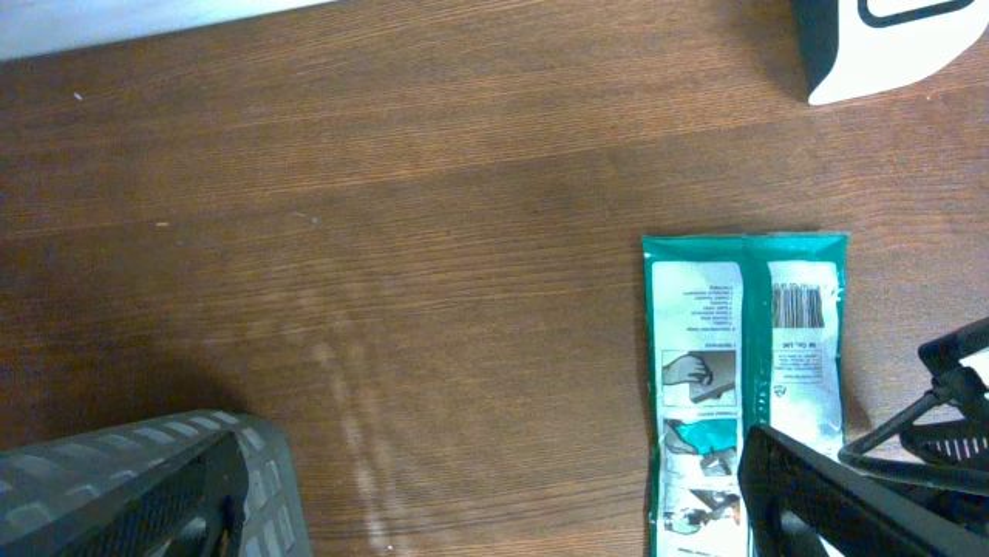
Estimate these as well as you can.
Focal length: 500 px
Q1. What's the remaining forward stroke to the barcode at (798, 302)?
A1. 234 mm

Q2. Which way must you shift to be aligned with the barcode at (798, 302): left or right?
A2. Right

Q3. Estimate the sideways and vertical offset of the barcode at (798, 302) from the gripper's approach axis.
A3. 209 mm right, then 94 mm down

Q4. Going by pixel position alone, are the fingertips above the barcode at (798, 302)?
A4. No

